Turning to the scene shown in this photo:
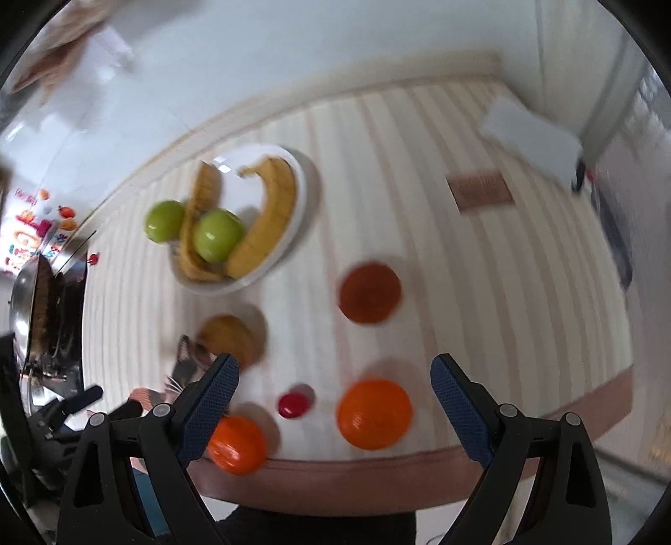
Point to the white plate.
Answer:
(303, 185)

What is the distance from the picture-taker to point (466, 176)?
0.813ft

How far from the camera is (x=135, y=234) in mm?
386

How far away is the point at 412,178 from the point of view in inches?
10.40

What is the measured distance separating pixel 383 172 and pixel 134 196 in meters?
0.527

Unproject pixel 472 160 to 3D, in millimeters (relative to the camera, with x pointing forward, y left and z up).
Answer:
(250, -164, 147)

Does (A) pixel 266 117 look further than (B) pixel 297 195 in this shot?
Yes

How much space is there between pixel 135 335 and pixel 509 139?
0.611 meters

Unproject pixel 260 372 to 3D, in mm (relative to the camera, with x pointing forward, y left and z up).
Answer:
(254, 77, -92)

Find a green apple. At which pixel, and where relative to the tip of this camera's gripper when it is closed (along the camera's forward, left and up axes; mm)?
[218,235], offset (118, 120, 87)

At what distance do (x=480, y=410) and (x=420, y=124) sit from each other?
33.6 cm

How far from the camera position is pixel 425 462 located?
189 millimetres

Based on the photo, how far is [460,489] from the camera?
16.9 centimetres

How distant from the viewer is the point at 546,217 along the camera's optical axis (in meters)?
0.211

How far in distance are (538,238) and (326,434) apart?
298mm

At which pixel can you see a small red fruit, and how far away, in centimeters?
(294, 405), 21.7 centimeters

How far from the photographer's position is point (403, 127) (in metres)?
0.285

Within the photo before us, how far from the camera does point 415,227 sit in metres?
0.249

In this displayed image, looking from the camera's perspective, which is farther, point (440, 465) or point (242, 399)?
point (242, 399)

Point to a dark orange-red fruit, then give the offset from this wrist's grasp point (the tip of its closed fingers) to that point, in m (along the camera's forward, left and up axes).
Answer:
[370, 292], offset (0.065, -0.027, 0.030)
